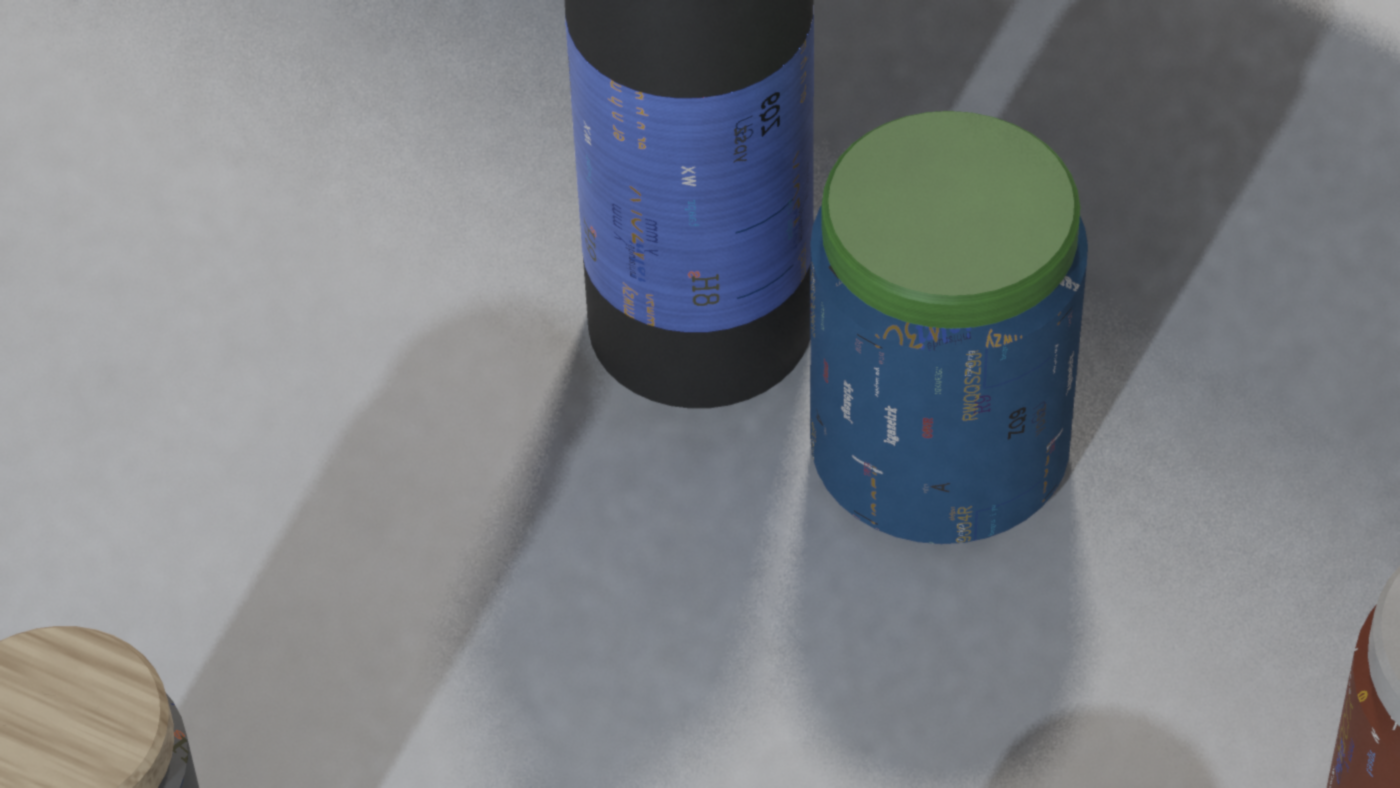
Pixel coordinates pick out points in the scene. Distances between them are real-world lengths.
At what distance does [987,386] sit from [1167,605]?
106 mm

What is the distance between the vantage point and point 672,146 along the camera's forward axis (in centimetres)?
112.5

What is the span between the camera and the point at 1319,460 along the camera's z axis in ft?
3.958

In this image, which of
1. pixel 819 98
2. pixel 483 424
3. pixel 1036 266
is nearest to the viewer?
pixel 1036 266

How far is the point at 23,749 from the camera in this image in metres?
0.972

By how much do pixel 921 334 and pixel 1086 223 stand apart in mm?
184

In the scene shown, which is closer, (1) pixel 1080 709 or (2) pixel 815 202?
(1) pixel 1080 709

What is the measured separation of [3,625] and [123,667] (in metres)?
0.201

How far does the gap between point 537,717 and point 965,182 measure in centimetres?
21.2

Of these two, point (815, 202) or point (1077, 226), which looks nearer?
point (1077, 226)

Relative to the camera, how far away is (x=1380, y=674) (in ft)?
3.255

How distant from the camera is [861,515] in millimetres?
1185

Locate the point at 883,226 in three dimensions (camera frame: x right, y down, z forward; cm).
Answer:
(5.5, -5.0, 111.1)

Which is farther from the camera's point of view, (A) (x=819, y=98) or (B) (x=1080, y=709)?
(A) (x=819, y=98)

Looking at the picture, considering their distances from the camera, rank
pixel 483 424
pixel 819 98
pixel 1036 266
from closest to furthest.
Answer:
1. pixel 1036 266
2. pixel 483 424
3. pixel 819 98

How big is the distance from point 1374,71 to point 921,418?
0.278 metres

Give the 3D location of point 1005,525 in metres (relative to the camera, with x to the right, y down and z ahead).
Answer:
(0.097, 0.042, 1.181)

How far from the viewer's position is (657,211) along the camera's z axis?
115.1 cm

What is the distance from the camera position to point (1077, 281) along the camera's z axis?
112.0 cm

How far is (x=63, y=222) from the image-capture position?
1.283 meters

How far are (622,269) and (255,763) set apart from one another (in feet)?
0.638

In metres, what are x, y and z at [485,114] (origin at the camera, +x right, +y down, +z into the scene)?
(-0.076, -0.099, 1.310)

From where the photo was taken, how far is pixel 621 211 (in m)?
1.159
